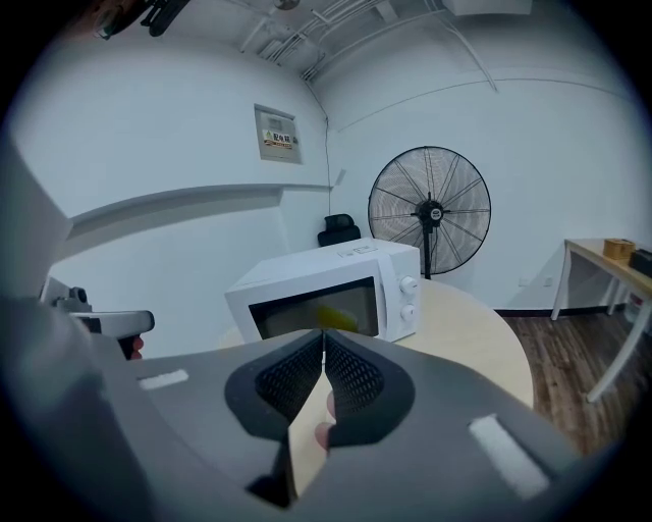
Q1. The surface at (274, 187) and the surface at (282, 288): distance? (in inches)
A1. 45.7 in.

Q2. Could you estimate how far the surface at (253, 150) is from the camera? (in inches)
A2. 37.8 in.

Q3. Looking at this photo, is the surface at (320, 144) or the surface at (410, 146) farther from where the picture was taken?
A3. The surface at (320, 144).

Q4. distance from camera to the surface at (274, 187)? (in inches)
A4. 46.8 in.

